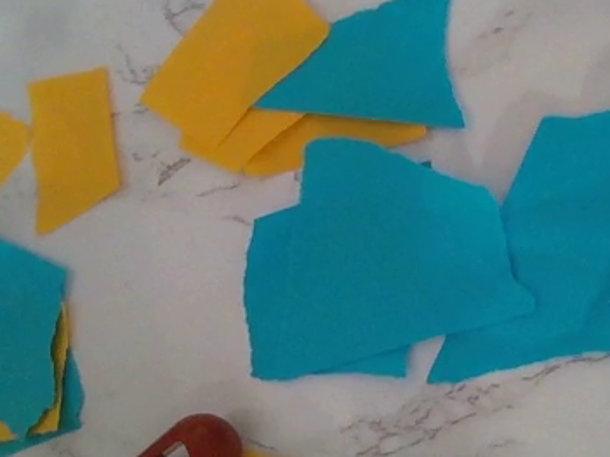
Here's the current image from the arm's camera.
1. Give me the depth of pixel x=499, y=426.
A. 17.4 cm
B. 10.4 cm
A
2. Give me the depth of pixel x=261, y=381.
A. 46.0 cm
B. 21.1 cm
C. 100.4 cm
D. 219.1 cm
B
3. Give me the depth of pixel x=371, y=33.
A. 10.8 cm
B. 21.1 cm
B
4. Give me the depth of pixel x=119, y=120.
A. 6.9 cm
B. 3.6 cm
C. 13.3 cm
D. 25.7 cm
D
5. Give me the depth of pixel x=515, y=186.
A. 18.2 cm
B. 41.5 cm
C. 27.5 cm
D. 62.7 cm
A
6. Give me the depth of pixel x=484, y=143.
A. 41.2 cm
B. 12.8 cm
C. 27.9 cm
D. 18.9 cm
D
